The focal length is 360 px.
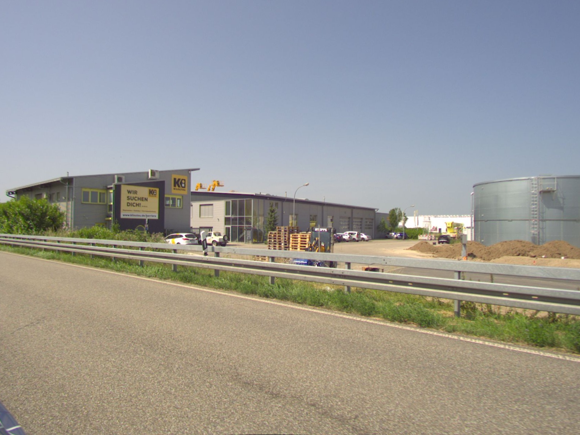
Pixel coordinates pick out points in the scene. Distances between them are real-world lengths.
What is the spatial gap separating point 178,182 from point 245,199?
11891mm

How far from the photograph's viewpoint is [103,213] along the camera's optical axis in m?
32.7

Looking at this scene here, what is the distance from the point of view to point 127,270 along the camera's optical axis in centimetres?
1103

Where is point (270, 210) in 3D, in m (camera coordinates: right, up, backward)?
(-2.60, 0.95, -47.92)

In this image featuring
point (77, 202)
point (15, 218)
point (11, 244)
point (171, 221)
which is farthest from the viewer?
point (171, 221)

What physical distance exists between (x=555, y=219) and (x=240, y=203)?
126 feet

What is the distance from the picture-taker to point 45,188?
34.1m

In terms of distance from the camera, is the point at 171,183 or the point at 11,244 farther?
the point at 171,183

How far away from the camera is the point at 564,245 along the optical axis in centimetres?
2512

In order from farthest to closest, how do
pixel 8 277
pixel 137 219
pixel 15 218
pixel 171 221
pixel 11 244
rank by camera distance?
pixel 171 221 → pixel 137 219 → pixel 15 218 → pixel 11 244 → pixel 8 277

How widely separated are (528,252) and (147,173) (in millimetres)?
33356

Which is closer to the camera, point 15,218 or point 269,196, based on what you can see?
point 15,218

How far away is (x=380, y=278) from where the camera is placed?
44.6ft

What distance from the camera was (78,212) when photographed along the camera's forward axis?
1220 inches

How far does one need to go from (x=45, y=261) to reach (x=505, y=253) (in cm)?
2802

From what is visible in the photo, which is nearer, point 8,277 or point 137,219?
point 8,277

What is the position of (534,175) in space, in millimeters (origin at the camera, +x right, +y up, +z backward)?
(20794, 3462, -32047)

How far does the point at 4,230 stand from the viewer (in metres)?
26.5

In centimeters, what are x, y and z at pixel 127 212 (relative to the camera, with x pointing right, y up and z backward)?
(-1524, 48, -3307)

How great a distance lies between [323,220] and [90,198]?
40256 mm

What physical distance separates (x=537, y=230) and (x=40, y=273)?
1402 inches

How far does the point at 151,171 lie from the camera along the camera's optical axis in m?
36.1

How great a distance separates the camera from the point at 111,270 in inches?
451
